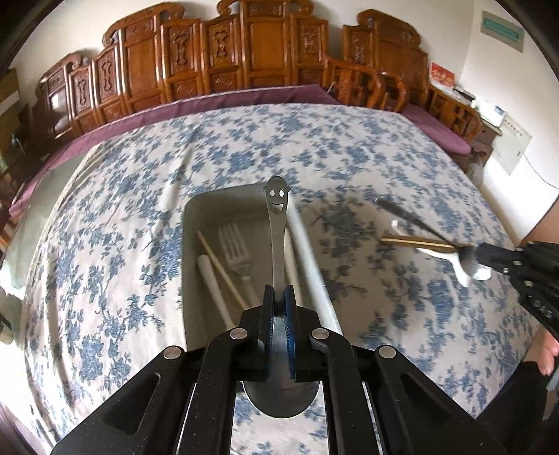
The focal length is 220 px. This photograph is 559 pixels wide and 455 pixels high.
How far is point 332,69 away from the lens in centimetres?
86.8

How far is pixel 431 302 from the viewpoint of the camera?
0.220 metres

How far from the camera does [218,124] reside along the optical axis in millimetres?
454

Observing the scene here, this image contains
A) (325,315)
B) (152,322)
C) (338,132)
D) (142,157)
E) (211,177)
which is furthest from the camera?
(338,132)

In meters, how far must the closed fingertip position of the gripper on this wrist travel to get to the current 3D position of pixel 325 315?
0.069

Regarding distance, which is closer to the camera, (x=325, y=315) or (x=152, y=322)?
(x=325, y=315)

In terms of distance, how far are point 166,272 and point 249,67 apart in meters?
1.160

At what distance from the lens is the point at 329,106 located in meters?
0.554

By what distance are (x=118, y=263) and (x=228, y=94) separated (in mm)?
1009

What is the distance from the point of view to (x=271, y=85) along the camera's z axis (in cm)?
98.1

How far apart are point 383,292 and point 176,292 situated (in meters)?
0.242

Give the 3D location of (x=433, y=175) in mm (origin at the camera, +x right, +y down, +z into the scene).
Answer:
(350, -142, 382)

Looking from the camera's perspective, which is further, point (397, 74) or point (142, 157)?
point (397, 74)

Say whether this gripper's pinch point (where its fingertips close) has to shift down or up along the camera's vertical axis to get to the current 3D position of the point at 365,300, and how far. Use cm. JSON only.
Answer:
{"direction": "down", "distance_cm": 3.6}

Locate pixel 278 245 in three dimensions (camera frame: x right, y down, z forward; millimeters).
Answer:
(0, 4, 127)

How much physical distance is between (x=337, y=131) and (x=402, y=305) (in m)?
0.401

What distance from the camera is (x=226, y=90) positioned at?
0.956 m

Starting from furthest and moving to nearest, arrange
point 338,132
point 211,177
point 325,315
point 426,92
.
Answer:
point 426,92 → point 338,132 → point 211,177 → point 325,315

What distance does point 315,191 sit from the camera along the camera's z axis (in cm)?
32.2

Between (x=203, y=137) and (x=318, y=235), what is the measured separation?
1.121 feet

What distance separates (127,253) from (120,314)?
89 millimetres

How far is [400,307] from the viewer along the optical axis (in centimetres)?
21.9

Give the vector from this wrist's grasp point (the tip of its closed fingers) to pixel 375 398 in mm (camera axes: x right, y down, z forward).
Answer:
(31, 16, -81)

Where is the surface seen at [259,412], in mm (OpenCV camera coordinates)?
(-19, 166, 154)

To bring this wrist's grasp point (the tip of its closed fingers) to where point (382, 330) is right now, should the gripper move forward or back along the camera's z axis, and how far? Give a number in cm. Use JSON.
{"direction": "forward", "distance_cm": 7.3}

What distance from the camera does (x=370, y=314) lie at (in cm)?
21.5
